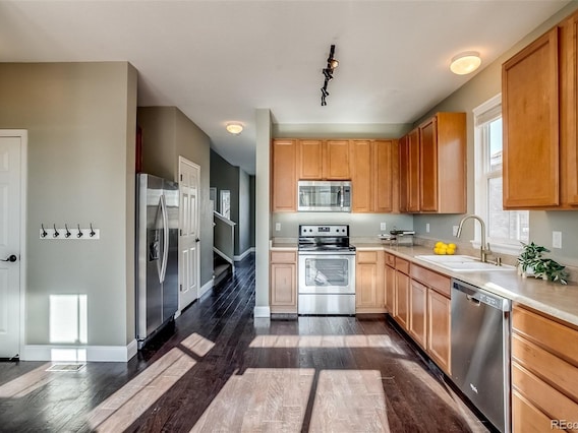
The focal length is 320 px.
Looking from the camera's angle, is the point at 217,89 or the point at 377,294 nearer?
the point at 217,89

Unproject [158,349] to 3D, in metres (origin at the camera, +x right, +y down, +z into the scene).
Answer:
(-1.28, 1.30, 3.13)

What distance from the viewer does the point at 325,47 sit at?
8.41ft

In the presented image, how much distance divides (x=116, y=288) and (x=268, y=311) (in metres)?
1.88

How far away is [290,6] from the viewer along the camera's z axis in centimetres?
208

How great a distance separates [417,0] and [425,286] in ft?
7.15

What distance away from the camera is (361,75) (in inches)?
122

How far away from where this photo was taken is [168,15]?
7.20ft

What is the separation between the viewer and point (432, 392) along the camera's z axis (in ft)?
7.61

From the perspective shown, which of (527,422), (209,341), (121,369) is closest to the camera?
(527,422)

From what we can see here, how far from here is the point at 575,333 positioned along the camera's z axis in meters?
1.30

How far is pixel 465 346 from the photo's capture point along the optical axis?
2.11m

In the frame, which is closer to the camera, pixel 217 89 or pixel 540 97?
pixel 540 97

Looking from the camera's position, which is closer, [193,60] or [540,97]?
[540,97]

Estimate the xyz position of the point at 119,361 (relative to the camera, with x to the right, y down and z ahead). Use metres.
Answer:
(-1.51, 1.29, 2.85)

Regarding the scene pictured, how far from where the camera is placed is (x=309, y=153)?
449cm

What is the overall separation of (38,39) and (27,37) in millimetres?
63

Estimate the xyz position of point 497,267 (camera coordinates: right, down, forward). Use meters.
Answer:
(1.60, 0.40, 2.44)

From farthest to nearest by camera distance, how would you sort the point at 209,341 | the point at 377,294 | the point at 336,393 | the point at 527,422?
the point at 377,294
the point at 209,341
the point at 336,393
the point at 527,422

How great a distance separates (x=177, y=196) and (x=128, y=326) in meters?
1.62

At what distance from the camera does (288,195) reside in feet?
14.8

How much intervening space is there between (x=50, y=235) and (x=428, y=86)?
3971 millimetres

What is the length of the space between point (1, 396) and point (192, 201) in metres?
2.96
